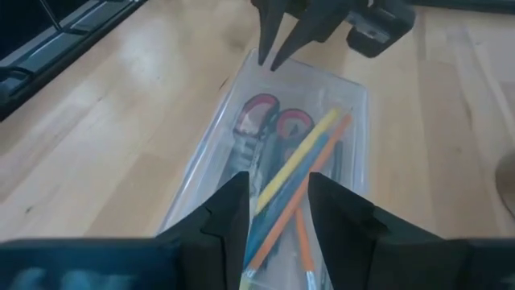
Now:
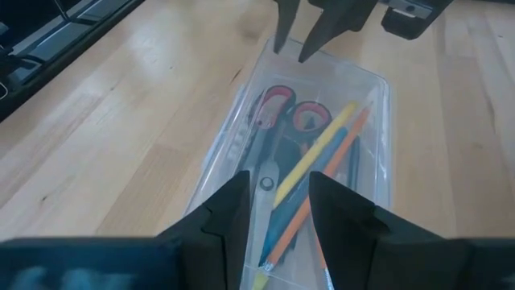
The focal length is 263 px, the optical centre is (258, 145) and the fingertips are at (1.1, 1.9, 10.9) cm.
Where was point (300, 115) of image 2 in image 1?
[284, 122]
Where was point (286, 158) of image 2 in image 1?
[268, 165]
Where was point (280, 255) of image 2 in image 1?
[262, 261]
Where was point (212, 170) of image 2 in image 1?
[191, 180]
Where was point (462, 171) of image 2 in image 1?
[441, 174]
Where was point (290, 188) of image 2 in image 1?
[272, 194]
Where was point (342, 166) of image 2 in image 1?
[324, 171]
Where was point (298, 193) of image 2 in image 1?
[280, 199]
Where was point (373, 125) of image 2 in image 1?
[353, 131]
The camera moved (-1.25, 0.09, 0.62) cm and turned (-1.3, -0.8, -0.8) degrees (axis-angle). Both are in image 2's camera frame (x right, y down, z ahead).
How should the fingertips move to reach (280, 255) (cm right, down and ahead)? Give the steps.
Same point in image 1: (262, 261)
Lens distortion: small
Corrected for the turn = (262, 261) rotated by (1.3, 0.8, 0.8) degrees = (264, 254)
Parallax in x = 264 − 280 = -16 px
Pixels from centre = 264 − 258 = 6 px
Depth = (focal length × move right − pixels from centre × move ahead) / parallax = (263 × (-1.25) − 6 × 0.62) / (-16) = (-328.75 − 3.72) / (-16) = -332.47 / (-16) = 20.8 cm
Right of the camera = (x − centre x) × depth / focal length = (280 − 258) × 20.8 / 263 = 1.7 cm
Down from the camera = (y − centre y) × depth / focal length = (255 − 145) × 20.8 / 263 = 8.7 cm
From the fingertips = (right, down, depth) − fingertips = (1.7, 8.7, 20.8) − (1.1, 1.9, 10.9) = (0.6, 6.8, 9.9) cm
Between the fingers? no
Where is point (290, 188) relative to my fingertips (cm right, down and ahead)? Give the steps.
Same point in image 1: (272, 194)
Lens distortion: small
Corrected for the turn = (272, 194) rotated by (1.3, 0.8, 0.8) degrees = (275, 188)
Parallax in x = 275 − 290 = -15 px
Pixels from centre = 275 − 258 = 17 px
Depth = (focal length × move right − pixels from centre × move ahead) / parallax = (263 × (-1.25) − 17 × 0.62) / (-15) = (-328.75 − 10.54) / (-15) = -339.29 / (-15) = 22.6 cm
Right of the camera = (x − centre x) × depth / focal length = (290 − 258) × 22.6 / 263 = 2.7 cm
Down from the camera = (y − centre y) × depth / focal length = (188 − 145) × 22.6 / 263 = 3.7 cm
From the fingertips = (right, down, depth) − fingertips = (2.7, 3.7, 22.6) − (1.1, 1.9, 10.9) = (1.6, 1.8, 11.7) cm
Between the fingers? no
